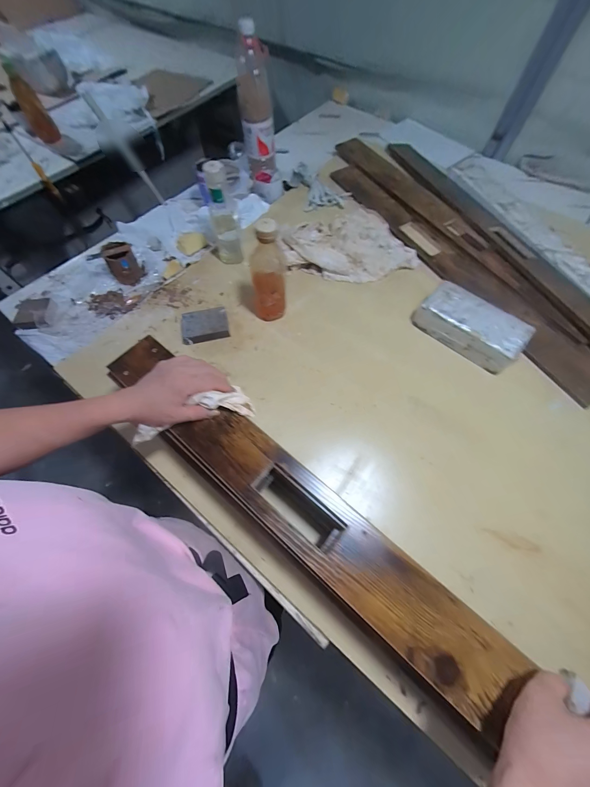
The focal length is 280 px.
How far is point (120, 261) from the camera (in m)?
0.633
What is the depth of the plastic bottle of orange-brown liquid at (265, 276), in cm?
55.1
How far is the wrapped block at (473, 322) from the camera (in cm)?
57.4
